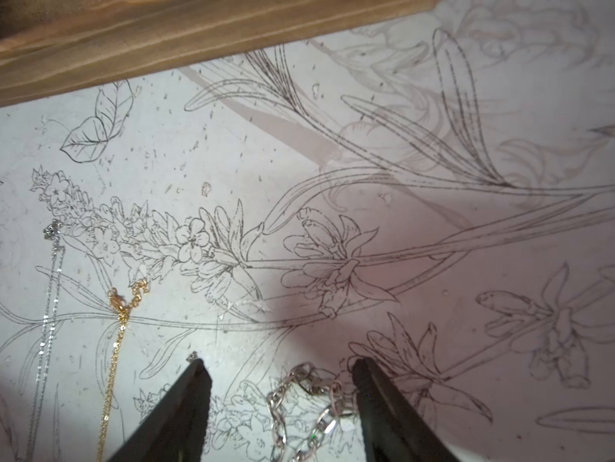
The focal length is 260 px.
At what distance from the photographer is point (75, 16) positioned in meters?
0.101

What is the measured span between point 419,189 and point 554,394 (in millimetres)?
81

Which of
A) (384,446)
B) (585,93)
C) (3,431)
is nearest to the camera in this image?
(384,446)

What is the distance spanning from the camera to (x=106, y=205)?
14.4cm

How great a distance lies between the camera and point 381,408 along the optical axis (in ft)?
0.243

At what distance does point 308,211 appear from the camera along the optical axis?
0.393ft

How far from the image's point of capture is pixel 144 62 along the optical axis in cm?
12.8

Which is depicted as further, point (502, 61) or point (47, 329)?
point (47, 329)

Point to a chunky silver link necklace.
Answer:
(301,404)

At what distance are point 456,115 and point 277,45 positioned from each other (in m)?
0.085

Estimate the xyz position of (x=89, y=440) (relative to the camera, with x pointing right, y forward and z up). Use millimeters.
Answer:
(-134, 147, -119)

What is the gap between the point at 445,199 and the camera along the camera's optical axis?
0.357 feet

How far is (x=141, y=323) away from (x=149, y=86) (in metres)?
0.126

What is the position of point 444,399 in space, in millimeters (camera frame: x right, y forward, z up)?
(53, 109, -62)

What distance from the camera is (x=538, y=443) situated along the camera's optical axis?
0.339ft

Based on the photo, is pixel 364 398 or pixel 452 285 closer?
pixel 364 398

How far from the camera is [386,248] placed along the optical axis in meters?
0.113

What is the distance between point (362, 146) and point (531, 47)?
6.6 cm
